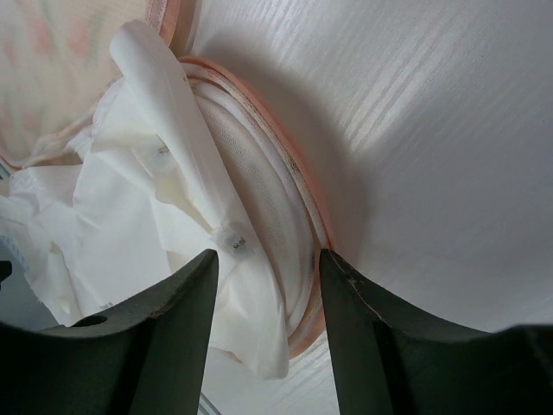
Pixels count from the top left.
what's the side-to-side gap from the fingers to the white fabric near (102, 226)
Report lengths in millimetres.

100 mm left

